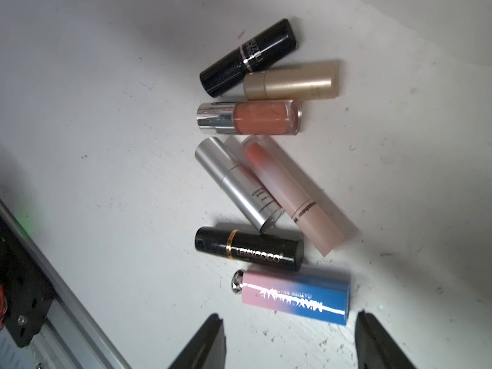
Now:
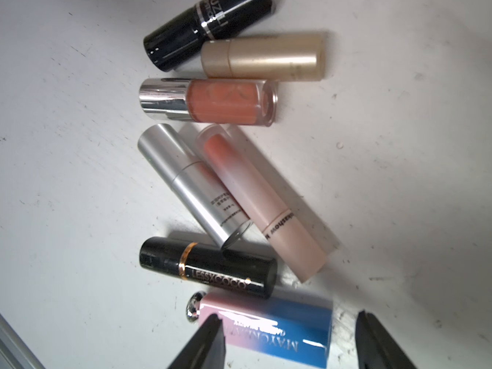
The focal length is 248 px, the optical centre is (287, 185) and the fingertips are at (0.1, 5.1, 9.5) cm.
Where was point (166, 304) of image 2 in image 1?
[212, 283]
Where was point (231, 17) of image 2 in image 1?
[265, 54]
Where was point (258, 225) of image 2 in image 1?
[288, 212]
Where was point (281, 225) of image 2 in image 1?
[306, 210]
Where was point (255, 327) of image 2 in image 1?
[286, 297]
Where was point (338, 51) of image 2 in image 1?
[348, 74]
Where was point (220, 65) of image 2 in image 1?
[258, 90]
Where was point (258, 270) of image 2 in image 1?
[288, 248]
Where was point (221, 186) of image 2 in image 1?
[258, 182]
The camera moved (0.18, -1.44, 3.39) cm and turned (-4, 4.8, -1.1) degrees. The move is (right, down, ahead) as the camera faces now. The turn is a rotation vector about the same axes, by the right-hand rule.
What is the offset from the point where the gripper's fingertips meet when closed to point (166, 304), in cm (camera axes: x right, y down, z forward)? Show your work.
In image 1: (212, 283)
Lens distortion: small
Corrected for the turn = (212, 283) rotated by (4, -4.8, 1.1) degrees = (189, 264)
Shift in y = 264 − 304 = -40 px
Pixels from centre = 264 − 185 = 79 px
Depth = (focal length × move down − pixels from centre × move ahead) ÷ shift = (248 × (-1.44) − 79 × 3.39) ÷ (-40) = (-357.12 − 267.81) ÷ (-40) = -624.93 ÷ (-40) = 15.6 cm
Right of the camera ≈ -7.7 cm
Down from the camera ≈ 7.0 cm
Offset = (right, down, depth) − fingertips = (-7.7, 7.0, 15.6) − (0.1, 5.1, 9.5) = (-7.8, 1.9, 6.1) cm
Between the fingers? no
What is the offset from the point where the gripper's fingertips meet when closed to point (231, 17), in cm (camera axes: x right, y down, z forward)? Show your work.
In image 1: (265, 54)
Lens distortion: small
Corrected for the turn = (265, 54) rotated by (4, -4.8, 1.1) degrees = (245, 29)
Shift in x = 245 − 231 = 14 px
Pixels from centre = 245 − 287 = -42 px
Depth = (focal length × move right − pixels from centre × move ahead) ÷ shift = (248 × 0.18 − (-42) × 3.39) ÷ 14 = (44.64 − (-142.38)) ÷ 14 = 187.02 ÷ 14 = 13.4 cm
Right of the camera ≈ -3.0 cm
Down from the camera ≈ -8.5 cm
Offset = (right, down, depth) − fingertips = (-3.0, -8.5, 13.4) − (0.1, 5.1, 9.5) = (-3.1, -13.6, 3.9) cm
Between the fingers? no
